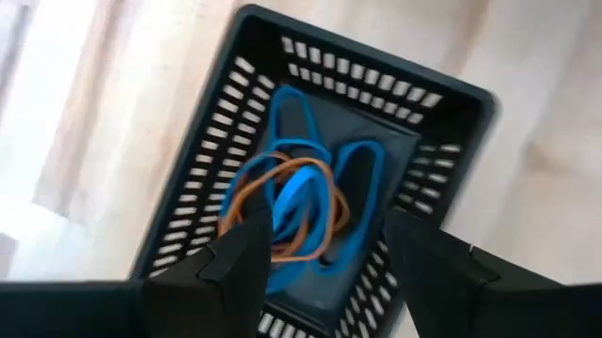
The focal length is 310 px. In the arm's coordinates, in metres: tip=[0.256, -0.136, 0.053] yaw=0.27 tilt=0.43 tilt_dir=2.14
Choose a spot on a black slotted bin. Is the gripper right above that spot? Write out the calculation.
Black slotted bin: pixel (278, 52)
Spot straight below the gripper: (336, 214)
Gap right in the picture ~ -0.025 m
Gap up in the picture ~ 0.078 m
Picture right, in the arm's axes = (cos(yaw), sin(yaw)) = (cos(0.27), sin(0.27)) = (0.964, 0.267)
Picture up, in the arm's axes = (-sin(yaw), cos(yaw)) = (-0.267, 0.964)
Move = gap right * picture right + gap up * picture up = -0.025 * (0.964, 0.267) + 0.078 * (-0.267, 0.964) = (-0.045, 0.069) m
New position = tip + move = (0.256, -0.136) + (-0.045, 0.069) = (0.211, -0.067) m
Distance to move = sqrt((-0.045)**2 + 0.069**2) = 0.082 m
Lined up (within 0.02 m)? 0.082 >= 0.02, so no
